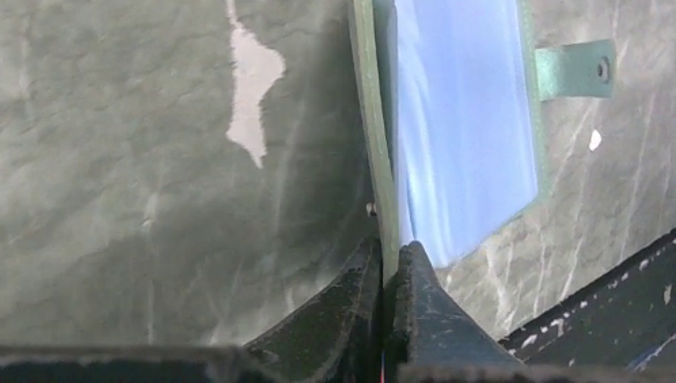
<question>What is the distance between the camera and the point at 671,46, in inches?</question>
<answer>The point at 671,46 sits about 11.7 in away.</answer>
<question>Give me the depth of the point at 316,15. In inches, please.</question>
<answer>The depth is 6.9 in.</answer>
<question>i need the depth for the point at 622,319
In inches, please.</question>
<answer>It's 12.0 in away.</answer>
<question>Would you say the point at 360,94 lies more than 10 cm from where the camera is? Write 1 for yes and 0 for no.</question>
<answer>1</answer>
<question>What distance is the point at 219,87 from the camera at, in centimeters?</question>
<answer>I'd estimate 16.3 cm.</answer>
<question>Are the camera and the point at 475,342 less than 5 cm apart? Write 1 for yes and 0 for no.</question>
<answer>0</answer>
